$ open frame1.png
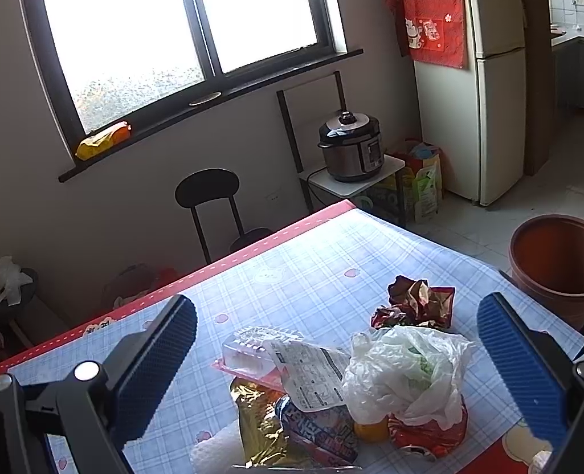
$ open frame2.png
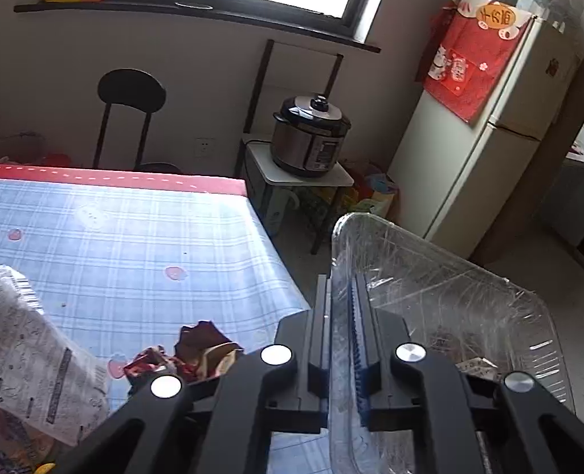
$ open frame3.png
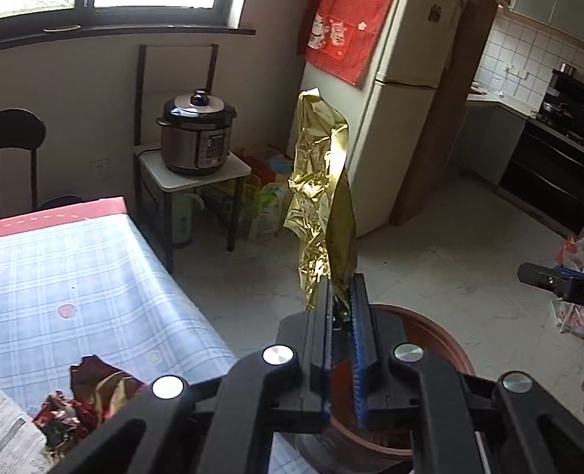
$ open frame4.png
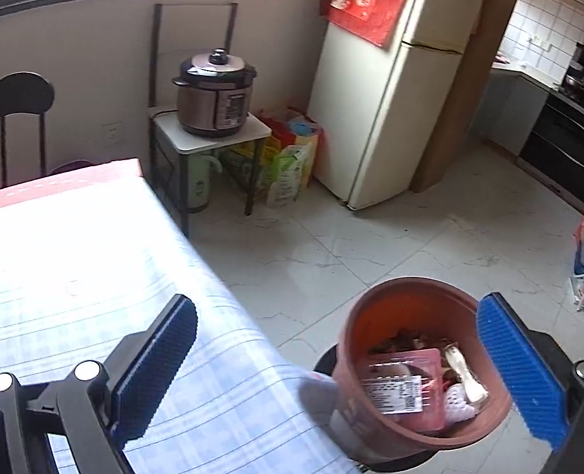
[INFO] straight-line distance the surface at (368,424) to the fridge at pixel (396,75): 127.5 cm
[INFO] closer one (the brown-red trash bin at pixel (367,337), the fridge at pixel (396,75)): The brown-red trash bin
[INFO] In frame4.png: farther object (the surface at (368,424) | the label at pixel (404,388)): The label at pixel (404,388)
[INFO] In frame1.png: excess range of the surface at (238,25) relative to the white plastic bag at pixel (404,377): 111.4 cm
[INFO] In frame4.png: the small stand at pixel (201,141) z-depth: 118.7 cm
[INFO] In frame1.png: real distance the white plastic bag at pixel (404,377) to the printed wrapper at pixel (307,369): 13.9 cm
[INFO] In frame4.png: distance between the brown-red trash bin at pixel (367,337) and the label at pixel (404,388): 10.8 cm
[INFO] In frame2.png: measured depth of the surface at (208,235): 53.9 cm
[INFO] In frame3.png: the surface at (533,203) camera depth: 259.4 cm
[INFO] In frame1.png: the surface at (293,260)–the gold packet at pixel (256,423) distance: 40.1 cm
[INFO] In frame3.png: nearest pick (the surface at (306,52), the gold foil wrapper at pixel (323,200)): The gold foil wrapper at pixel (323,200)
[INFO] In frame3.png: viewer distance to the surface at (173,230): 151.0 cm
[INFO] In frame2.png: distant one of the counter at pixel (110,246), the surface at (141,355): The counter at pixel (110,246)
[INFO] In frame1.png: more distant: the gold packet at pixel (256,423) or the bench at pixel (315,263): The bench
